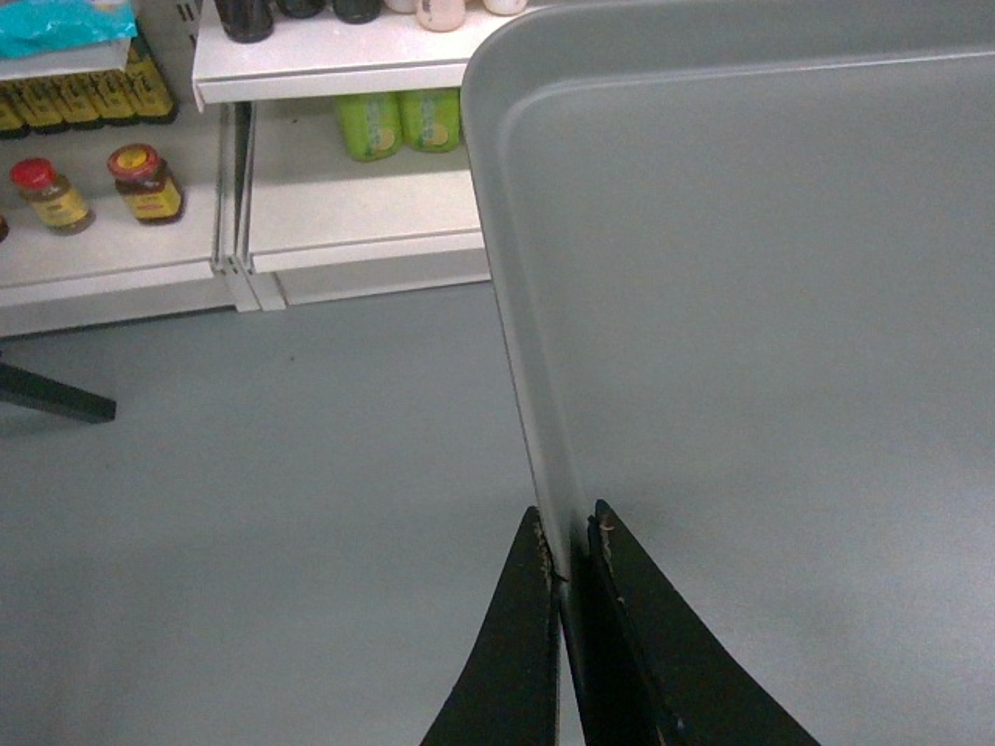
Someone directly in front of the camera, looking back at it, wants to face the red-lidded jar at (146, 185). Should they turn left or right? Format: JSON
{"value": "right"}
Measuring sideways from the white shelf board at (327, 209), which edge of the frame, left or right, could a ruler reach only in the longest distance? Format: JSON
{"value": "right"}
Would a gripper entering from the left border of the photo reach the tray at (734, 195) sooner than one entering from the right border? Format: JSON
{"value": "no"}
